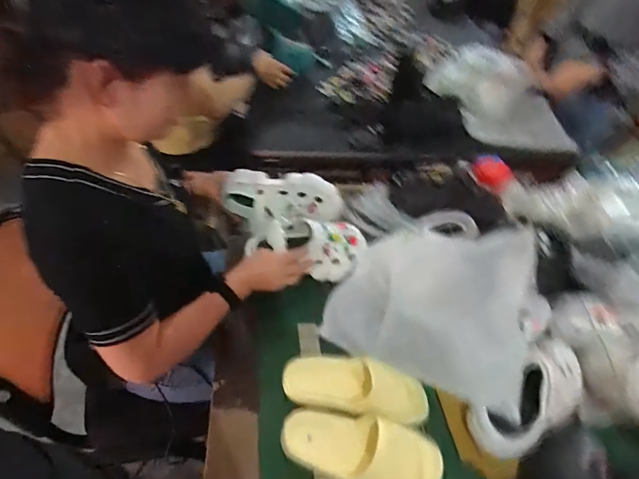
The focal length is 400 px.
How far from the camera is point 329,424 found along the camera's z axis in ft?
2.138

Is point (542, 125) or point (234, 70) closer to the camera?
point (234, 70)

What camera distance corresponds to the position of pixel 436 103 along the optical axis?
1.209m

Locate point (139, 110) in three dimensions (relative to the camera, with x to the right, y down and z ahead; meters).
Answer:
(-0.269, -0.193, 0.575)

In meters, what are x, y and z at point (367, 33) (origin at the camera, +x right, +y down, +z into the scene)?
(0.167, -0.719, 1.386)

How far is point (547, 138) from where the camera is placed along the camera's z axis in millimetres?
1223

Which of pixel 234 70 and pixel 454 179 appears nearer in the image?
pixel 234 70

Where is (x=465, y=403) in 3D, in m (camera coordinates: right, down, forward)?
(0.243, 0.275, 0.676)

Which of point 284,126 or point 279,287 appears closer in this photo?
point 279,287

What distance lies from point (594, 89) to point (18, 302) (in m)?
2.177

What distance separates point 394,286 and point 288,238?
0.798 ft

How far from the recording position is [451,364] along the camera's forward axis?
2.278ft

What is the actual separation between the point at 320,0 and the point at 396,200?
2.849 feet

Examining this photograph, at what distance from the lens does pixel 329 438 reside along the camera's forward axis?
63.4 cm

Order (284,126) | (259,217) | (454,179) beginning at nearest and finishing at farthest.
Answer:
1. (259,217)
2. (454,179)
3. (284,126)

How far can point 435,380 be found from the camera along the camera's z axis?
0.697 meters

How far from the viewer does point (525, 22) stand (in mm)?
2106

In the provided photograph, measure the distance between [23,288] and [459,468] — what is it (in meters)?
1.640

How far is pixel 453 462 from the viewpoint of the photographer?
2.179ft

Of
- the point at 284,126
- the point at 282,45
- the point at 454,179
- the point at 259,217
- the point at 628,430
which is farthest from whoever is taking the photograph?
the point at 284,126

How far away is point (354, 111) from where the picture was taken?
4.135 ft

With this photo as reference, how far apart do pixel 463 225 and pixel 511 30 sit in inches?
70.67

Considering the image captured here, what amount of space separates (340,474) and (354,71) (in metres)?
1.096
